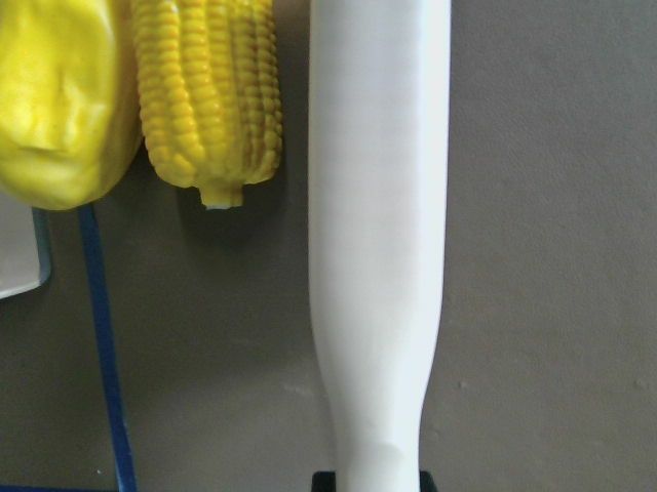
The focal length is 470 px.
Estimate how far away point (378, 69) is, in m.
0.105
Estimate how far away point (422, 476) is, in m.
0.114
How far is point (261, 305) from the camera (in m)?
0.216
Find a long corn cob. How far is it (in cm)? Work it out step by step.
Pixel: (206, 51)
Edge pixels: (141, 107), (278, 95)
Span in pixels = sqrt((278 - 141)^2 + (107 - 95)^2) = 138 px
True span ≈ 4.9 cm
Distance from the camera = focal length * true span / span in pixels = 470 * 4.9 / 138 = 16.7 cm
